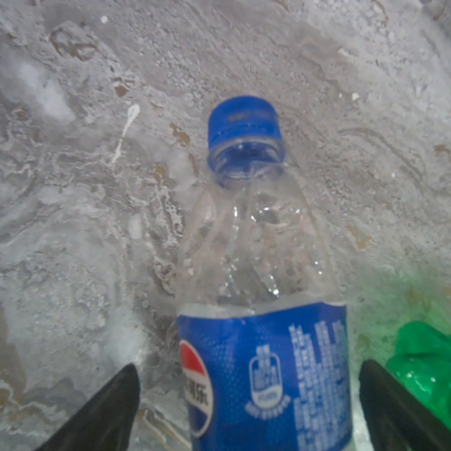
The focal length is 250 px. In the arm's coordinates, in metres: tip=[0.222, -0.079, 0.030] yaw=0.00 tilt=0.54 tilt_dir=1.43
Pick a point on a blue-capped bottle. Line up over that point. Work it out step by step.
Blue-capped bottle: at (262, 312)
Going straight down, the gripper lands at: (247, 379)
Offset right in the picture ≈ 0.003 m
Offset up in the picture ≈ 0.027 m
Picture right, in the arm's axes = (cos(yaw), sin(yaw)) = (cos(0.00), sin(0.00)) = (1.000, 0.000)
Picture up, in the arm's axes = (-sin(yaw), cos(yaw)) = (0.000, 1.000)
Move = offset right × picture right + offset up × picture up = 0.003 × (1.000, 0.000) + 0.027 × (0.000, 1.000) = (0.003, 0.027) m
Target = tip + move = (0.222, -0.079) + (0.003, 0.027) = (0.225, -0.052) m
Length of the move = √(0.003² + 0.027²) = 0.027 m
Lined up before moving (within 0.02 m)? 0.027 ≥ 0.02, so no
